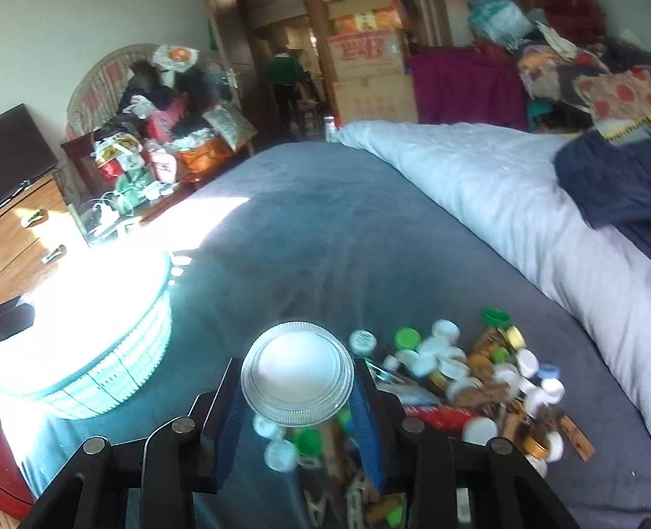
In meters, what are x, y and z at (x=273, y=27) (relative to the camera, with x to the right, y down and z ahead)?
(-0.538, -2.908, 2.862)

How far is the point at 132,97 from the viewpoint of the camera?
4.498 feet

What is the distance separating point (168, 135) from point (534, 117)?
2065 mm

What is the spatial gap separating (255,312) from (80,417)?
30.2 cm

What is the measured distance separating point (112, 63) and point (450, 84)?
1.965 metres

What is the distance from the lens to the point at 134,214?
4.296ft

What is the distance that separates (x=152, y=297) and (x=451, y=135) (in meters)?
0.934

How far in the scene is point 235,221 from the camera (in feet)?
2.375

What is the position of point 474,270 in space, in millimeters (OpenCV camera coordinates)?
(243, 7, 458)

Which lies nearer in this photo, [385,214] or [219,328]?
[219,328]

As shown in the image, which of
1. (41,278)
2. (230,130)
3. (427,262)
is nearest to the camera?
(427,262)

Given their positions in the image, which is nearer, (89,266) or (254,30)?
(89,266)

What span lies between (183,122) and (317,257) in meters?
1.645

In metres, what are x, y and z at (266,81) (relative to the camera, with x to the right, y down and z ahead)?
(-0.535, -1.824, 2.606)

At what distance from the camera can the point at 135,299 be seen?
469 millimetres

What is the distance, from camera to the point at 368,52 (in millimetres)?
1355

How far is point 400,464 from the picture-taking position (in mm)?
61

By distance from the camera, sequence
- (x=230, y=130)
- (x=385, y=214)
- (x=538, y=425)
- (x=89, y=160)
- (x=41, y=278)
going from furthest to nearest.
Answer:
(x=230, y=130)
(x=89, y=160)
(x=41, y=278)
(x=385, y=214)
(x=538, y=425)

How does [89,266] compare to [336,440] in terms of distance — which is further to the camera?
[89,266]

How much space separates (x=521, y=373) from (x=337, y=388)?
0.947 ft

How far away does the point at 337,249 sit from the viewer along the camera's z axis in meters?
0.556

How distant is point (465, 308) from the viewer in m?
0.395

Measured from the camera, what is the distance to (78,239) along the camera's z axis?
3.356 feet
